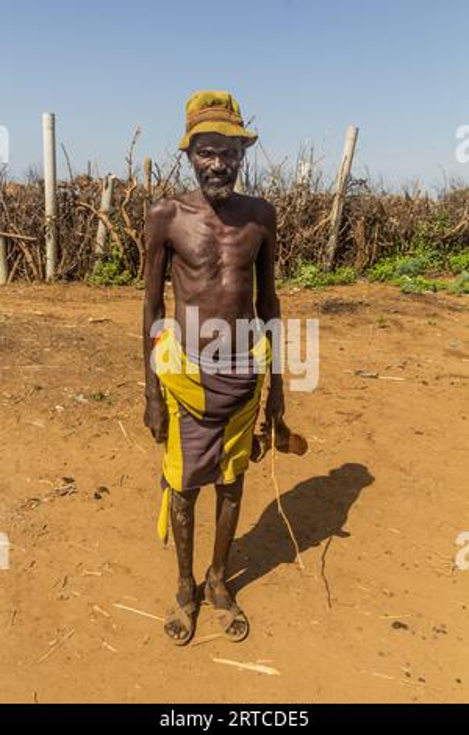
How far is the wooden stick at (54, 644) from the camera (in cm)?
238.5
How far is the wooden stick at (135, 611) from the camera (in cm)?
257.2
